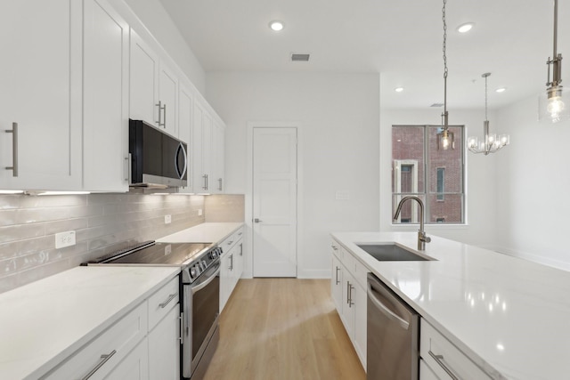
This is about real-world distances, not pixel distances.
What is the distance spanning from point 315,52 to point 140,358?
12.1ft

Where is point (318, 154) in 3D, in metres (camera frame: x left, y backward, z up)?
(-0.51, -4.35, 0.54)

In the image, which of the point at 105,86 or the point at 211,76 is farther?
the point at 211,76

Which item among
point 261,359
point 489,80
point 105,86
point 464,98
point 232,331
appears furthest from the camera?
point 464,98

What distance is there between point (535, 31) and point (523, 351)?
3.90 meters

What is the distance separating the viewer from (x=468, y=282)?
1408 mm

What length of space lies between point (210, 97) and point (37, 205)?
327cm

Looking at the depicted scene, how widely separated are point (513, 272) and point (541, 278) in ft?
0.41

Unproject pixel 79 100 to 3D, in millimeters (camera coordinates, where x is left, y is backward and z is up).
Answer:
(898, -1256, 394)

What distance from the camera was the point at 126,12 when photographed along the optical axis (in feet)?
5.40

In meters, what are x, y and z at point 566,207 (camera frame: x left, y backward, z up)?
(-4.69, -4.77, -0.30)

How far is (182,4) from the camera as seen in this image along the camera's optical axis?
278 centimetres

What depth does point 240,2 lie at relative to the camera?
9.07 ft

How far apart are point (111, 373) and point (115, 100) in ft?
4.20

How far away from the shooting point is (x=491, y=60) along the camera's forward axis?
3.91m

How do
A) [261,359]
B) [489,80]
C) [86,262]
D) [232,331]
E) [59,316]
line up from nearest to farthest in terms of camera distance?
[59,316] → [86,262] → [261,359] → [232,331] → [489,80]

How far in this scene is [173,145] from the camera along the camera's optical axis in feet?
7.07

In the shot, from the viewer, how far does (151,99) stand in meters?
1.96

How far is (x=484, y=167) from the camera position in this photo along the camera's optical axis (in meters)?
6.23

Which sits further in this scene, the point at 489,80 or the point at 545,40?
the point at 489,80

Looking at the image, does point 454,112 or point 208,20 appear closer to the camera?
point 208,20

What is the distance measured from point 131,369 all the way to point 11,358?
52 centimetres

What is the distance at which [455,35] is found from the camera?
3293mm
